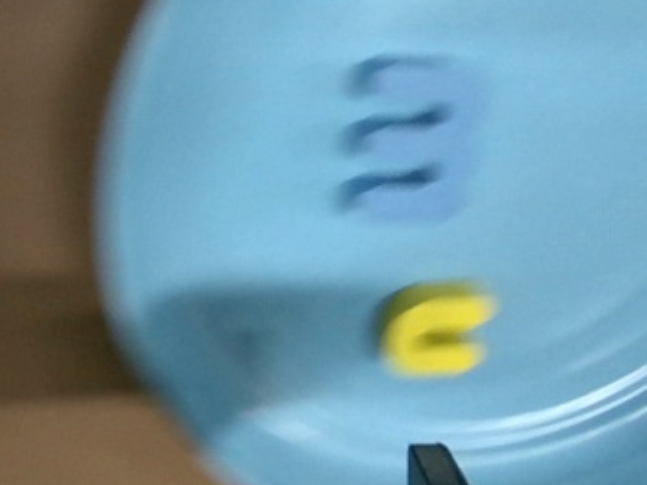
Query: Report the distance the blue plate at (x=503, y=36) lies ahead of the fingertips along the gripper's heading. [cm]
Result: 0.7
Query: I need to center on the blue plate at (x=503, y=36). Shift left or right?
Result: right
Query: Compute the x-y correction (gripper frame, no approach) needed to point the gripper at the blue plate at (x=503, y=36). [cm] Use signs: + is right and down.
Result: [6.8, -9.0]
